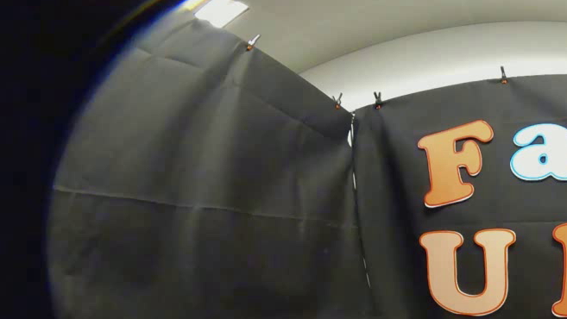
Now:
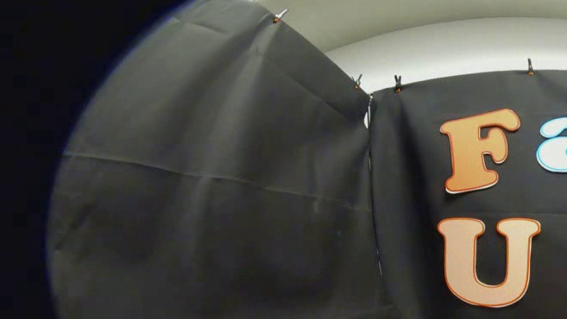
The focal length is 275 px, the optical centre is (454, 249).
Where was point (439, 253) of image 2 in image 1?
[423, 265]
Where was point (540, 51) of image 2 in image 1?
[516, 56]
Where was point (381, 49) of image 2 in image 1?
[363, 64]
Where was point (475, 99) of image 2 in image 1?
[450, 112]
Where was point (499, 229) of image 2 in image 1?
[476, 240]
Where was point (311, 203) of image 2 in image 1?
[297, 223]
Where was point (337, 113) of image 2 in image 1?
[318, 134]
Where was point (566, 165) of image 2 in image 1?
[540, 173]
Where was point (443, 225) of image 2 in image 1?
[424, 238]
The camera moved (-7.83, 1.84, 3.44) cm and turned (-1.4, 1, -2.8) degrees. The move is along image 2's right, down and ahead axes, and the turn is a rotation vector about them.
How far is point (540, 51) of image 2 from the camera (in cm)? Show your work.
Match in image 1: (516, 56)
Lens distortion: too large to triangulate
Depth ~ 82.5 cm
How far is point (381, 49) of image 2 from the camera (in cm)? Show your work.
Match in image 1: (363, 64)
Lens distortion: too large to triangulate
Depth ~ 103.6 cm
